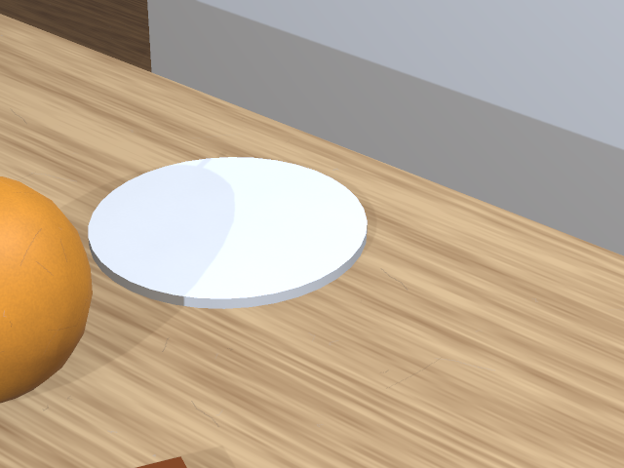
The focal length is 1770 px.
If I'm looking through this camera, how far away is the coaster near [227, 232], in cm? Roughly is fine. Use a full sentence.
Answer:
The z-distance from the camera to the coaster near [227, 232] is 64 cm.
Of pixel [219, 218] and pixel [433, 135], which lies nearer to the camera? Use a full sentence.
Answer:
Pixel [219, 218] and pixel [433, 135] differ in depth, and the closer of them is pixel [219, 218].
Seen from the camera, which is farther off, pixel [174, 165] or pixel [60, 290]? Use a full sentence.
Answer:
Of pixel [174, 165] and pixel [60, 290], the more remote from the camera is pixel [174, 165].
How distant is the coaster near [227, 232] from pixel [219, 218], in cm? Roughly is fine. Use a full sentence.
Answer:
The estimated distance from the coaster near [227, 232] to pixel [219, 218] is 1 cm.
